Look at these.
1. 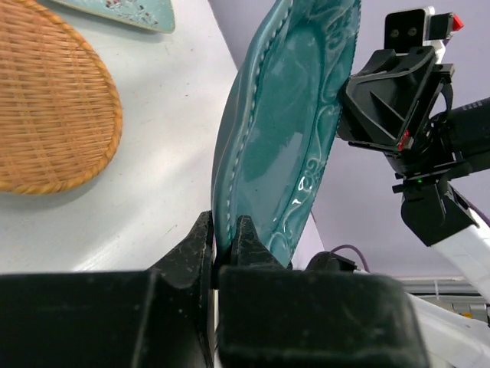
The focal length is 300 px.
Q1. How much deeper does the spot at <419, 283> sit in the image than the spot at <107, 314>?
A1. Something like 67.8 cm.

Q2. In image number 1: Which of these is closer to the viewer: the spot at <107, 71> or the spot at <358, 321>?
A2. Looks like the spot at <358, 321>.

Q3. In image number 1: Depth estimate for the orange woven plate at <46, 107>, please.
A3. 27.1 cm, roughly.

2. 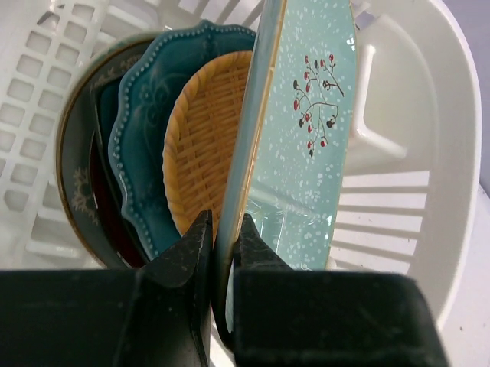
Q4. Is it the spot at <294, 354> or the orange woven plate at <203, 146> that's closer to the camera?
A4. Going with the spot at <294, 354>.

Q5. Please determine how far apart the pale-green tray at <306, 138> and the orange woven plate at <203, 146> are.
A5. Somewhere around 7.3 cm.

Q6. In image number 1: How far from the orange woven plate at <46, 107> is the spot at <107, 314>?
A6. Around 30.1 cm, point to point.

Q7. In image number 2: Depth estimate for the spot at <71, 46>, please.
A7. I'd estimate 26.2 cm.

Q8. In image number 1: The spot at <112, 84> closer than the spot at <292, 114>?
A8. no

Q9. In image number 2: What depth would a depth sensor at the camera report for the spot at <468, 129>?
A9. Estimated at 25.3 cm.

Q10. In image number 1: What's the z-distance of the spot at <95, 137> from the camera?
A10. 30.4 cm or so.

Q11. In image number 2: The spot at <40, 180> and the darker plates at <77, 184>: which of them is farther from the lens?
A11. The spot at <40, 180>, it's more distant.

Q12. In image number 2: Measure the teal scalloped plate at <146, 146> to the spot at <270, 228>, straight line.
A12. Around 9.4 cm.

